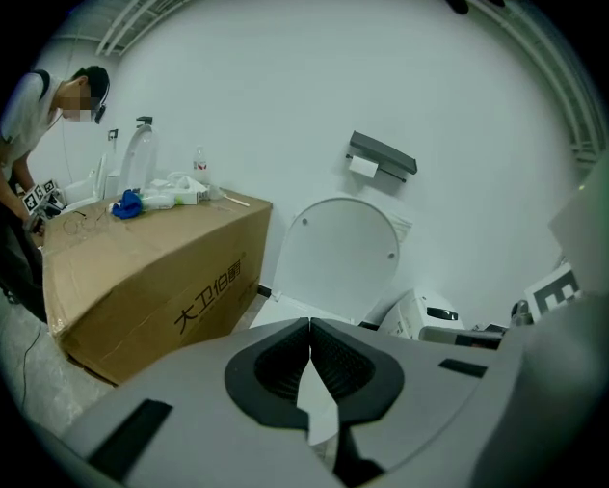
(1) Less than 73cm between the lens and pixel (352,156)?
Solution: Yes
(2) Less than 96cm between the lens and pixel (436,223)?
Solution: Yes
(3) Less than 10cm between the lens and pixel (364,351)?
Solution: Yes
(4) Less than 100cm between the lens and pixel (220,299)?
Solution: Yes
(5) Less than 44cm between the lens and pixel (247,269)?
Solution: No
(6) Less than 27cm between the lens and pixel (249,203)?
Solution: No
